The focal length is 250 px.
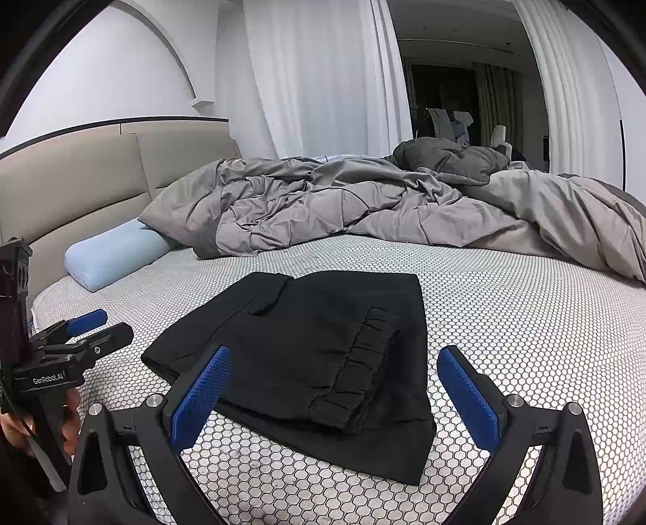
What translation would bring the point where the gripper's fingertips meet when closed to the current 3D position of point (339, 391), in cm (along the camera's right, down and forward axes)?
(0.7, 5.9, 6.1)

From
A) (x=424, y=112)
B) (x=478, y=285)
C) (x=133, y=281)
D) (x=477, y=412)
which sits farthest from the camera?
(x=424, y=112)

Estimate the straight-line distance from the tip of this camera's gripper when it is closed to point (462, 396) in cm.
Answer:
7.2

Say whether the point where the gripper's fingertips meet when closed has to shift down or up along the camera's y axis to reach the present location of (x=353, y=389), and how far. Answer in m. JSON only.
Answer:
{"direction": "down", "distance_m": 0.057}

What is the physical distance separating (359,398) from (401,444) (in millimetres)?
53

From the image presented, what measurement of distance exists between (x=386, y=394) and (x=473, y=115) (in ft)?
15.831

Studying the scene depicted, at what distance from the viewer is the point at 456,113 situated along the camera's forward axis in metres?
2.987

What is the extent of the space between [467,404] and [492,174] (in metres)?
0.725

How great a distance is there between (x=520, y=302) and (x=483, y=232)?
26.5 centimetres

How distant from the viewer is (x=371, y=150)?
6.815 ft

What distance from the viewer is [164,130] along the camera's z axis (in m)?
1.142

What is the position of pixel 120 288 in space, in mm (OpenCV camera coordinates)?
(-607, 36, 532)

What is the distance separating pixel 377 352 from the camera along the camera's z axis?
0.225 meters

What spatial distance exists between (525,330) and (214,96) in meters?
2.657

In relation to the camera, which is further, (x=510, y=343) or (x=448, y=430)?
(x=510, y=343)

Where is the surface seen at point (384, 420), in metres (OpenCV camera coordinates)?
(0.043, 0.114, 0.170)

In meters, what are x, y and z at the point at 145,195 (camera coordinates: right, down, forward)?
(-1.001, -0.435, 1.027)

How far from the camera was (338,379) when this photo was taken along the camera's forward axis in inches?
7.99

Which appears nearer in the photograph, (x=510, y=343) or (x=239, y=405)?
(x=239, y=405)

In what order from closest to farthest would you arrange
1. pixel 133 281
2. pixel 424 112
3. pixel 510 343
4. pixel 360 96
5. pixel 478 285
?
pixel 510 343 → pixel 478 285 → pixel 133 281 → pixel 360 96 → pixel 424 112

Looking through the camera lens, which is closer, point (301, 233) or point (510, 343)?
point (510, 343)

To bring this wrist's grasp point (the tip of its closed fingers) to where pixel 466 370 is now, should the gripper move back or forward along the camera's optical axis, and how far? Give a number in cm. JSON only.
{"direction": "back", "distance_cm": 4.6}

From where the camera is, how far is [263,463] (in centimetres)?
14.6

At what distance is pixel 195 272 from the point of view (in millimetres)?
588

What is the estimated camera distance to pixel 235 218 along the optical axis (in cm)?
75.1

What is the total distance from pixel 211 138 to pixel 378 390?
214.0cm

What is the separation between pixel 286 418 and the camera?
17.0cm
